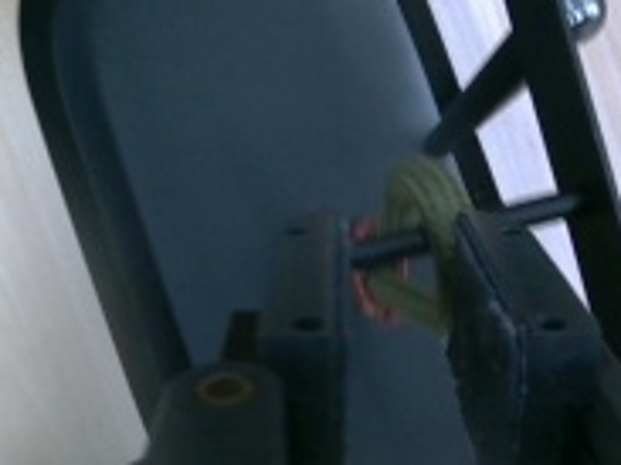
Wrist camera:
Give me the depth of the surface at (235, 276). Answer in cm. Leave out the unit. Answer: 30.6
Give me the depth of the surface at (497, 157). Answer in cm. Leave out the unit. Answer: 30.5
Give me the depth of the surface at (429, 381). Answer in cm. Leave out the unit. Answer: 30.1
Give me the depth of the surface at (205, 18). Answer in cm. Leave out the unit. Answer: 30.7
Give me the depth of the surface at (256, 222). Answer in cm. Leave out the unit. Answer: 30.6
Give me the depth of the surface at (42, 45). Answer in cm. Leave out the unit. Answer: 29.5
